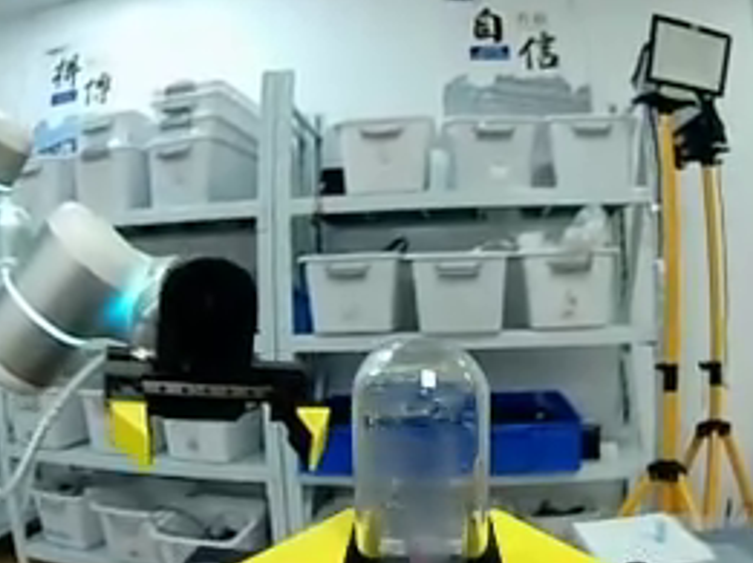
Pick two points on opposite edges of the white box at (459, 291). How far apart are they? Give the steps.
Physical size ≈ 24.5 cm
Edges: (416, 291), (503, 291)
Size in pixels = 503 - 416 = 87 px
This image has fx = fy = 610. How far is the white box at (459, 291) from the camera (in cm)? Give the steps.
Distance = focal length * physical size / size in pixels = 610 * 24.5 / 87 = 171.8 cm
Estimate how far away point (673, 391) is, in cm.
163.5
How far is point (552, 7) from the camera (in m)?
2.33
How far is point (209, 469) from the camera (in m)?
1.81
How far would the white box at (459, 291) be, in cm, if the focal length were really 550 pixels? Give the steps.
Distance = focal length * physical size / size in pixels = 550 * 24.5 / 87 = 154.9 cm
